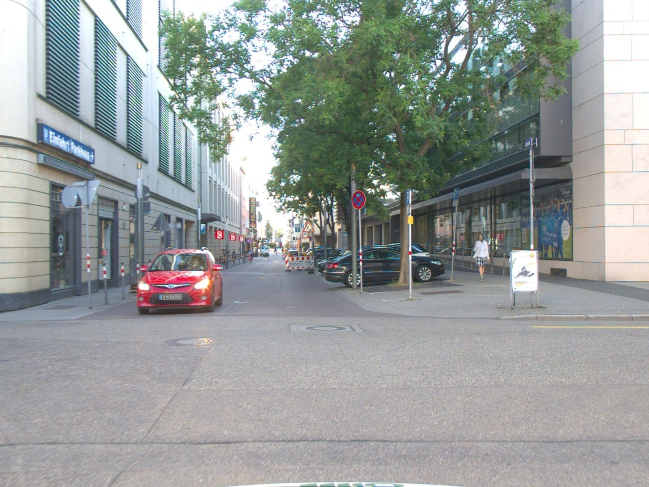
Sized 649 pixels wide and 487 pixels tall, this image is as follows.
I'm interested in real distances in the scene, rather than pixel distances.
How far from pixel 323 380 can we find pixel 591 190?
58.2 feet

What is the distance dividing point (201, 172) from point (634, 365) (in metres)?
53.6

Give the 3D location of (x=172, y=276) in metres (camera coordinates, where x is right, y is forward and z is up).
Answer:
(-3.53, 15.23, -0.72)

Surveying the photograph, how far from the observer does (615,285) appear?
63.2 ft

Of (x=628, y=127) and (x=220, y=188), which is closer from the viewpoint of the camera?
(x=628, y=127)

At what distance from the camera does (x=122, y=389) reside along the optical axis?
6881mm

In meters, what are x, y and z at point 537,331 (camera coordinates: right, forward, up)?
(3.61, 11.16, -1.43)

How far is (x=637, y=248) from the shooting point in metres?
21.2

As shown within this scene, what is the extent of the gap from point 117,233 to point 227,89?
10097 mm

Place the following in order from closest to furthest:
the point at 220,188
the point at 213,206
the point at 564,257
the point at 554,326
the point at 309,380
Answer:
the point at 309,380 → the point at 554,326 → the point at 564,257 → the point at 213,206 → the point at 220,188

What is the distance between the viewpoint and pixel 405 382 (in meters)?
7.13

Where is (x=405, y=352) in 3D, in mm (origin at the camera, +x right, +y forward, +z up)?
(1093, 8861, -1408)

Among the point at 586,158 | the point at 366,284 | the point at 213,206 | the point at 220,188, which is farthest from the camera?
the point at 220,188

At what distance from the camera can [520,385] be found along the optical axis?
701 centimetres

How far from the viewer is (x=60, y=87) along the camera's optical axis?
2025 cm

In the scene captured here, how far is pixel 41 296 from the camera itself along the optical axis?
59.4 ft

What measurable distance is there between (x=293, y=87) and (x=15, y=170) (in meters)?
7.60

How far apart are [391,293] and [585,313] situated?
24.3 feet

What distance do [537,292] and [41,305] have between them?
13768 millimetres

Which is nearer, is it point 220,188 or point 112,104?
point 112,104

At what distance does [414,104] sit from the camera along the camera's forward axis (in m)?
15.8

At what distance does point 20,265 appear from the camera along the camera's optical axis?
17122mm

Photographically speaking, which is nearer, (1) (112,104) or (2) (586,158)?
(2) (586,158)
